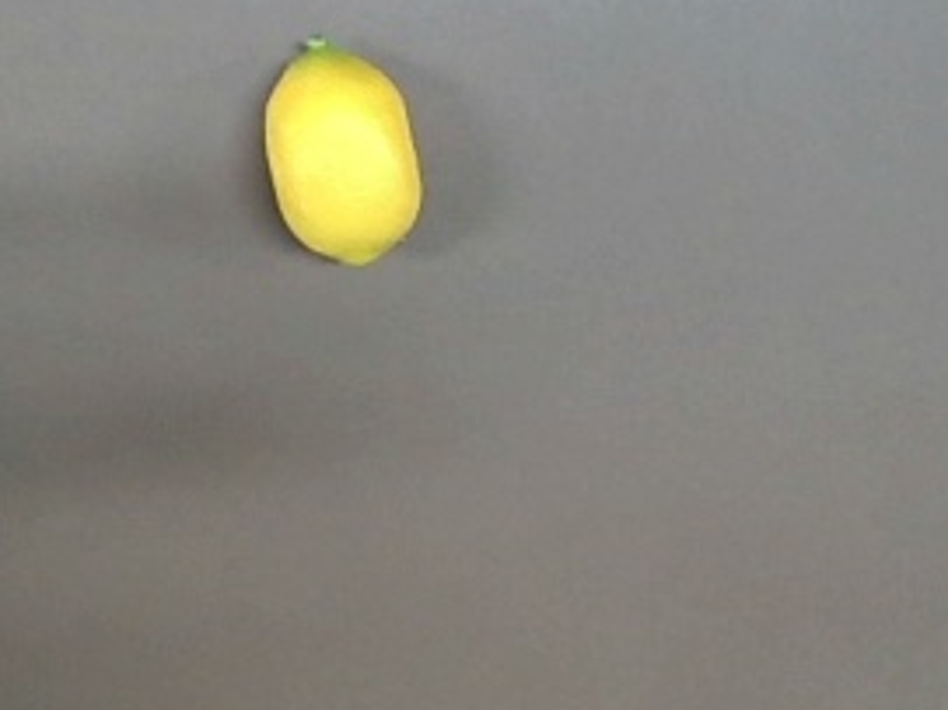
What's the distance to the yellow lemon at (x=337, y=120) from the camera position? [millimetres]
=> 523 mm
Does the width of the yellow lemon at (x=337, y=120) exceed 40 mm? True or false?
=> True
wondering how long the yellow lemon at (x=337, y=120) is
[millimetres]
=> 91 mm
